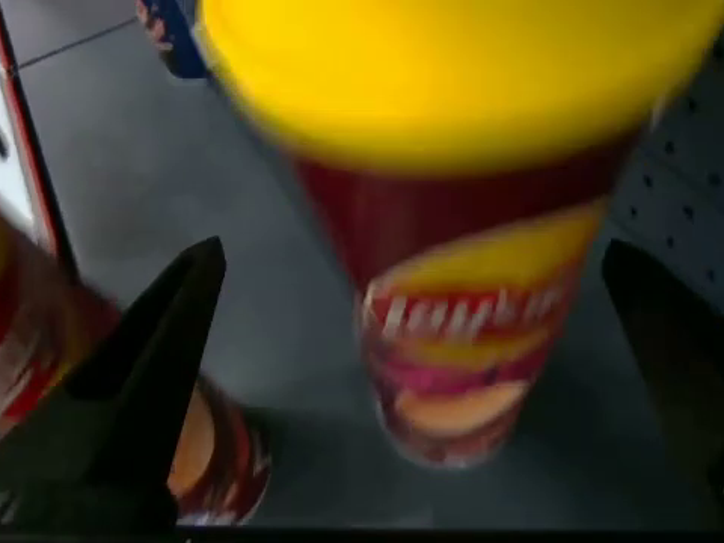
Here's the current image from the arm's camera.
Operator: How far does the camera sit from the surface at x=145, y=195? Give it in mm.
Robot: Maybe 333 mm.
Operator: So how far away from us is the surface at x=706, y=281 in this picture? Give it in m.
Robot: It's 0.24 m away.
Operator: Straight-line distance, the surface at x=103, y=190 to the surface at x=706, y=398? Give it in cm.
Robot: It's about 36 cm.
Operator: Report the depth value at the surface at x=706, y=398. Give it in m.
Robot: It's about 0.08 m away.
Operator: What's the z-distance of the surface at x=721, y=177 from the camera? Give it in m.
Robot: About 0.21 m from the camera.
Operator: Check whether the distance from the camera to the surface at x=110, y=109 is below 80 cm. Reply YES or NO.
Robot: YES
